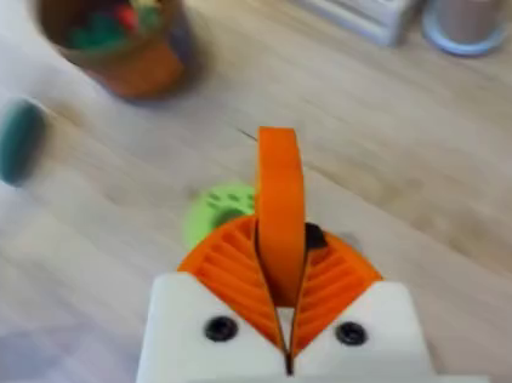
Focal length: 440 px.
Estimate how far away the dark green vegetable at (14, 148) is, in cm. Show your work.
Actual size ≈ 8.7 cm
Opposite edges: (3, 180), (31, 104)
Size in pixels = sqrt((31 - 3)^2 + (180 - 104)^2) = 81 px
Depth = focal length * actual size / size in pixels = 440 * 8.7 / 81 = 47.3 cm
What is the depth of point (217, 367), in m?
0.125
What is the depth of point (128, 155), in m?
0.471
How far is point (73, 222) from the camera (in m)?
0.458
